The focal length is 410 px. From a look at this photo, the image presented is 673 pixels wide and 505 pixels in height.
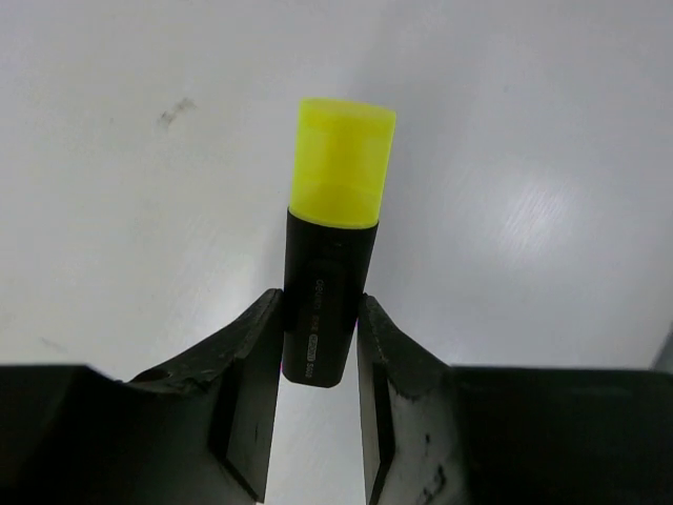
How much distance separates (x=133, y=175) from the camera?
27.2cm

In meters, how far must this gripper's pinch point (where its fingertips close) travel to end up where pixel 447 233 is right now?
0.167

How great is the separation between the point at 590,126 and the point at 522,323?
152 mm

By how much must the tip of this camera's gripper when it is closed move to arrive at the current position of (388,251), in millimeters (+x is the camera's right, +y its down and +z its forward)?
(42, -20, 137)

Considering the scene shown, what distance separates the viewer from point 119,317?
27.1cm

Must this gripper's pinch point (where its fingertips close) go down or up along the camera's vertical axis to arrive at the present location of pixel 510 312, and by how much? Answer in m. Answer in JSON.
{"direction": "down", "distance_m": 0.024}

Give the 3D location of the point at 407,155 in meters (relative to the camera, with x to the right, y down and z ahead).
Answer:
(0.049, -0.070, 0.287)

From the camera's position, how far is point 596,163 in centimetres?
29.9

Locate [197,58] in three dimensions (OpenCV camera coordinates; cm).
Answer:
(-9.4, -13.3, 27.5)

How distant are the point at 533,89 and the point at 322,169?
9.95 inches

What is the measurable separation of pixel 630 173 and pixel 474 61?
0.142 m

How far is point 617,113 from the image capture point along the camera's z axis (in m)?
0.301

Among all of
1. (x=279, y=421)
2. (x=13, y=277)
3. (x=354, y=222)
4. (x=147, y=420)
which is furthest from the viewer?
(x=13, y=277)

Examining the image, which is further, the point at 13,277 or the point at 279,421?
the point at 13,277

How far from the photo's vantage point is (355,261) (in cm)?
12.8

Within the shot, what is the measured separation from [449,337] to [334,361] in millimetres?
224

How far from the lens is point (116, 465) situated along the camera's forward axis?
29 millimetres

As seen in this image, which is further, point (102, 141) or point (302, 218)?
point (102, 141)

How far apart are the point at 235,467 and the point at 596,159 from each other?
0.336m

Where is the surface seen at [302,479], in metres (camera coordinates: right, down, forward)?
(-0.022, 0.142, 0.261)

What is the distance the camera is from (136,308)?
10.72 inches

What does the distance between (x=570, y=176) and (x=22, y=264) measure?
381 mm

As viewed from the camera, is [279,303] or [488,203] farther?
[488,203]

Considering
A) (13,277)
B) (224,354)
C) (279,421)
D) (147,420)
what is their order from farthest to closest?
1. (13,277)
2. (224,354)
3. (279,421)
4. (147,420)

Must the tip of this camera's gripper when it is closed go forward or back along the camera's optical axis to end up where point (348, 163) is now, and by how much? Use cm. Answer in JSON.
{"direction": "back", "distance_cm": 3.8}

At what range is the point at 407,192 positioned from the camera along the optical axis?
0.287 meters

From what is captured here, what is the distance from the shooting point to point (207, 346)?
0.090m
